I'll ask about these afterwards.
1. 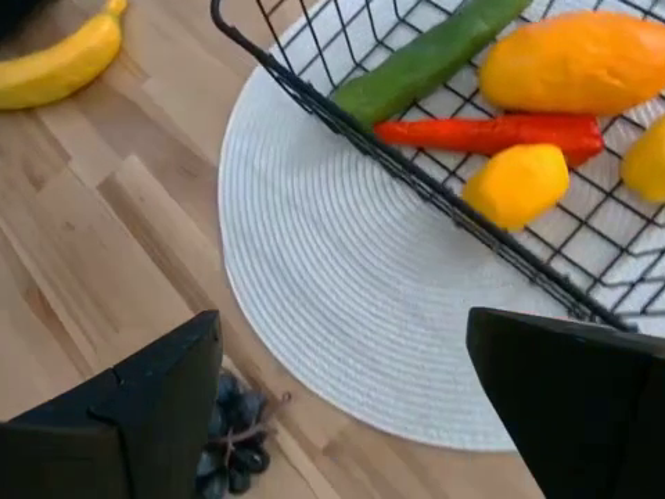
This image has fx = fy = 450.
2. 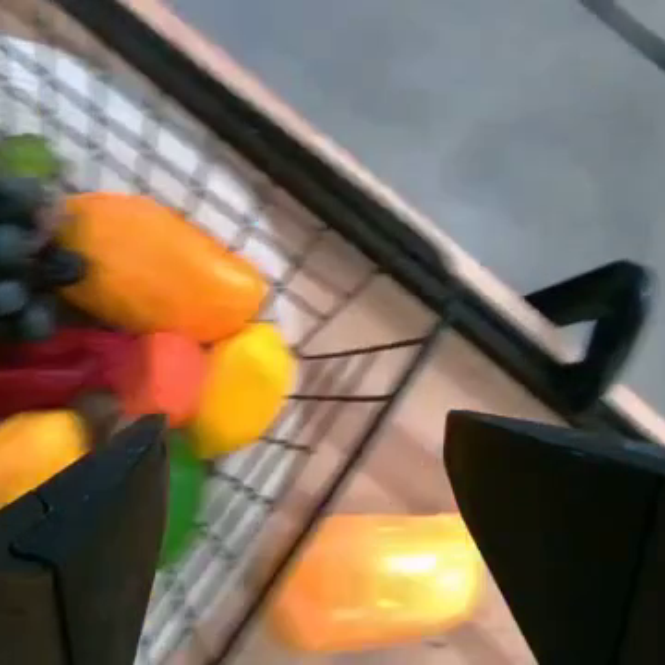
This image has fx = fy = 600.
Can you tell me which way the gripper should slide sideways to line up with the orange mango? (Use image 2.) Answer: left
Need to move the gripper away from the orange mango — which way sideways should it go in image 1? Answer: left
